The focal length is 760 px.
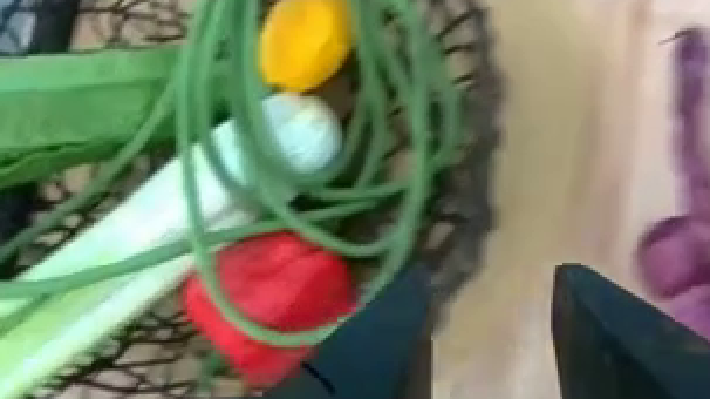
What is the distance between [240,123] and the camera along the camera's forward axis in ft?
1.31

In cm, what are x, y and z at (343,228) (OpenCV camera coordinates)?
(-0.6, 1.7, 44.2)

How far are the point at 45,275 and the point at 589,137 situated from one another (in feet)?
0.97

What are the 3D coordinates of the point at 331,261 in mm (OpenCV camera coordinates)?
(-11, 32, 402)

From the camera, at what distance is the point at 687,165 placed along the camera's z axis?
34.3 cm

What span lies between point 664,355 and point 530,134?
368 mm

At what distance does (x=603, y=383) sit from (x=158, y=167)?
391 mm

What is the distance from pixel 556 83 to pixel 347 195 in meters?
0.14

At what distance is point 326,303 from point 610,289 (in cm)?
30.9

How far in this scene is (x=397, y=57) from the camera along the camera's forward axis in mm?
410

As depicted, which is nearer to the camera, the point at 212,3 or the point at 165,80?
the point at 212,3

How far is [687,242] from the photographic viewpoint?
0.35 metres

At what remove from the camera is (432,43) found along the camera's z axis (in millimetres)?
378

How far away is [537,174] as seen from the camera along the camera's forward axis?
1.398 ft

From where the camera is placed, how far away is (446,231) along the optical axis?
42.7cm

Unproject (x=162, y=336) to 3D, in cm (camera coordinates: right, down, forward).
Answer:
(-10.6, 7.6, 43.6)

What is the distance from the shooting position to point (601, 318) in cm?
8.4

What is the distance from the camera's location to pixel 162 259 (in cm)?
38.2

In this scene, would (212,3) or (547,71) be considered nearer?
(212,3)

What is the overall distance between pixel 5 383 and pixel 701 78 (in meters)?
0.36
